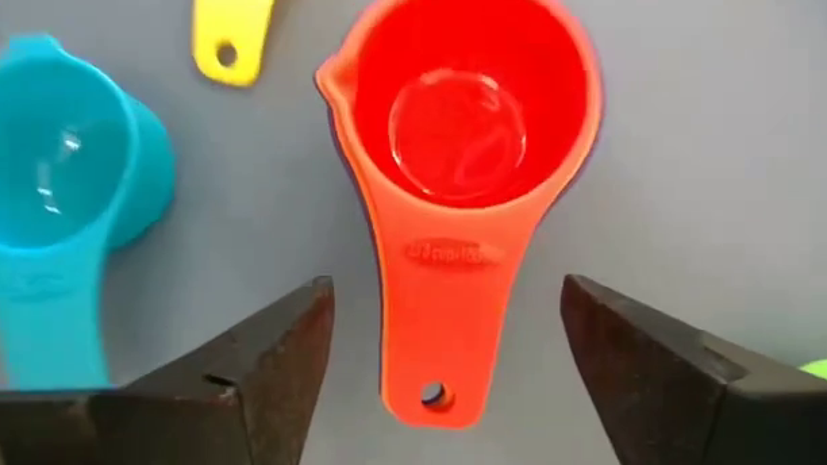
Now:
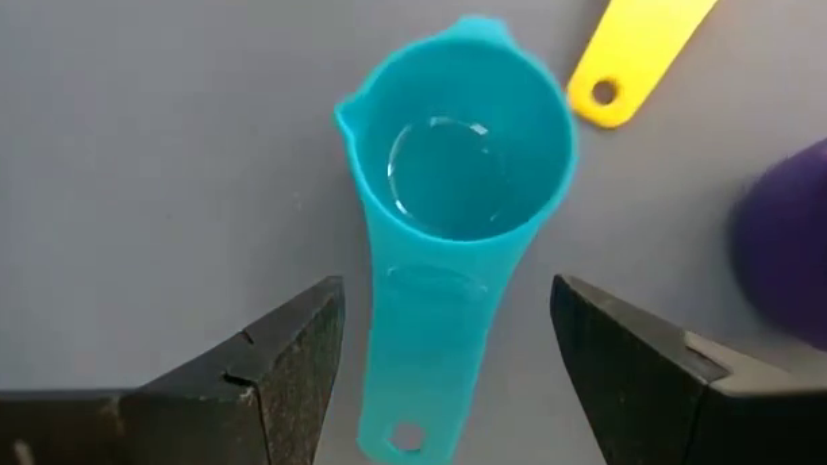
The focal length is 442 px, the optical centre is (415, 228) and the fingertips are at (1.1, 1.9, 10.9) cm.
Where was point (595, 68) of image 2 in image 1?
[209, 32]
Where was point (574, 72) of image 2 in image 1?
[195, 39]
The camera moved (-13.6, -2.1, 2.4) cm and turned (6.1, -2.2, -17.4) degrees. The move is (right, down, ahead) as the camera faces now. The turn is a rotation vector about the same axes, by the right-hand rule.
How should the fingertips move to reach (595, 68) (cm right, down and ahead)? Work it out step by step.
Match in image 1: (209, 32)
Lens distortion: small
Without the rotation = (209, 32) rotated by (-6.1, 2.2, 17.4) degrees = (295, 41)
Disparity in x = 295 - 595 = -300 px
Pixels from centre = 295 - 415 = -120 px
Depth = (focal length * move right - pixels from centre * move ahead) / disparity = (442 * (-13.6) - (-120) * 2.4) / (-300) = (-6011.2 - (-288)) / (-300) = -5723.2 / (-300) = 19.1 cm
Right of the camera = (x - centre x) * depth / focal length = (595 - 415) * 19.1 / 442 = 7.8 cm
Down from the camera = (y - centre y) * depth / focal length = (68 - 228) * 19.1 / 442 = -6.9 cm
Offset = (right, down, depth) - fingertips = (7.8, -6.9, 19.1) - (1.1, 1.9, 10.9) = (6.7, -8.8, 8.2) cm
Between the fingers? no
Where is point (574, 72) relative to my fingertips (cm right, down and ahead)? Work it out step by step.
Match in image 1: (195, 39)
Lens distortion: small
Without the rotation = (195, 39) rotated by (-6.1, 2.2, 17.4) degrees = (280, 44)
Disparity in x = 280 - 574 = -294 px
Pixels from centre = 280 - 415 = -135 px
Depth = (focal length * move right - pixels from centre * move ahead) / disparity = (442 * (-13.6) - (-135) * 2.4) / (-294) = (-6011.2 - (-324)) / (-294) = -5687.2 / (-294) = 19.3 cm
Right of the camera = (x - centre x) * depth / focal length = (574 - 415) * 19.3 / 442 = 6.9 cm
Down from the camera = (y - centre y) * depth / focal length = (72 - 228) * 19.3 / 442 = -6.8 cm
Offset = (right, down, depth) - fingertips = (6.9, -6.8, 19.3) - (1.1, 1.9, 10.9) = (5.8, -8.7, 8.4) cm
Between the fingers? no
